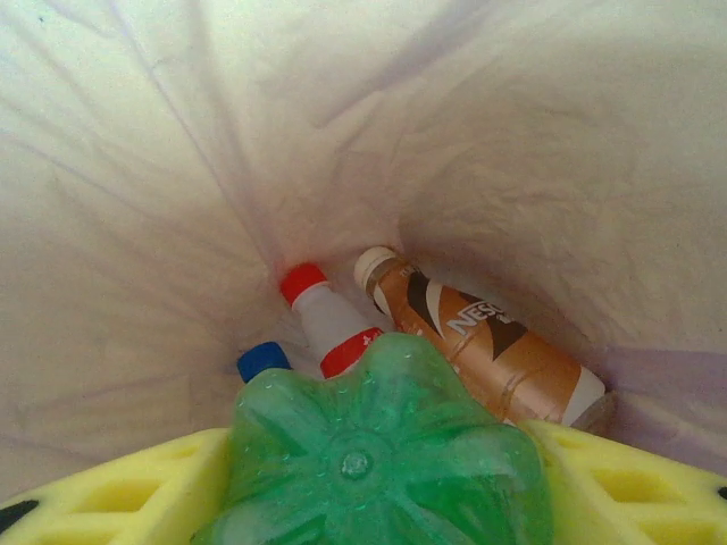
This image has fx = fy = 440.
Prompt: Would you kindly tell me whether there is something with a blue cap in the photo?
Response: Yes, there is.

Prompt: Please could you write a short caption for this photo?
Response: A gripper holding a green bottle over other bottles in a pale liner.

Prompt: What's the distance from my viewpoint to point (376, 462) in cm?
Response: 7 centimeters

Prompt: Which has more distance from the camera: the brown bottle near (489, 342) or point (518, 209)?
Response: the brown bottle near (489, 342)

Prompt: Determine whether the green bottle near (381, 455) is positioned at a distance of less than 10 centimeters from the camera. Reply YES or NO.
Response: YES

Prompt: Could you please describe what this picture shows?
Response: A yellow gripper holds a green plastic bottle above a pale, wrinkled bag or liner with a brown Nescafé bottle, a white bottle with a red cap and an item with a blue cap further down.

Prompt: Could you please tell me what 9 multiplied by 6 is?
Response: It is 54.

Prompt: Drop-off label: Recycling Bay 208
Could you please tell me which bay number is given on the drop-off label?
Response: The drop-off label gives bay number 208.

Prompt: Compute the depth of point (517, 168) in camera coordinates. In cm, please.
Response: 16 centimeters

